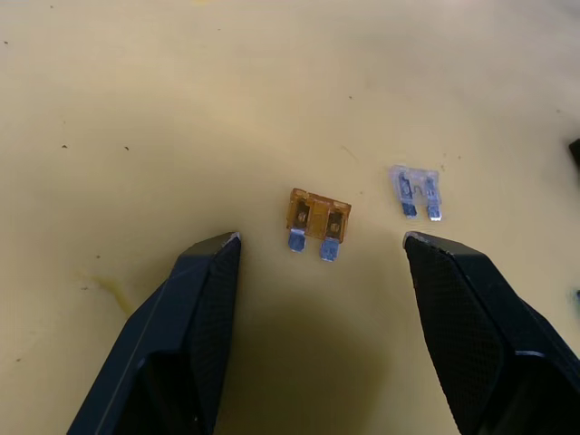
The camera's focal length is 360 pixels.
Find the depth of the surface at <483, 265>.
about 72 mm
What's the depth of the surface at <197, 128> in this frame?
about 115 mm
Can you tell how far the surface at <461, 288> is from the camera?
about 70 mm
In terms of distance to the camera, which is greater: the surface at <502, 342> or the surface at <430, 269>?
the surface at <430, 269>
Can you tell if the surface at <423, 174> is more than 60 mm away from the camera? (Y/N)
Y
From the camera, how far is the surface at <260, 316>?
about 94 mm
